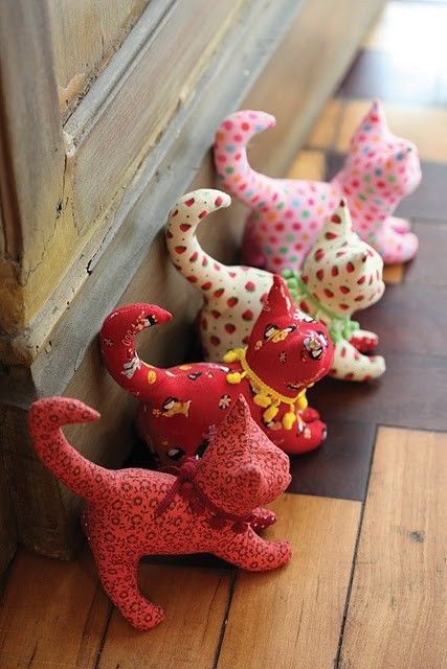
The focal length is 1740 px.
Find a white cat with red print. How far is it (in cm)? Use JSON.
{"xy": [342, 294], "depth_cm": 143.4}
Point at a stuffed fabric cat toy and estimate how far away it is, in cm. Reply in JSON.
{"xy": [168, 502], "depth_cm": 128.4}
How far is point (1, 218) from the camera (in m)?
1.193
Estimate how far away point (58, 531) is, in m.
1.347
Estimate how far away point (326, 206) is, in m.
1.558
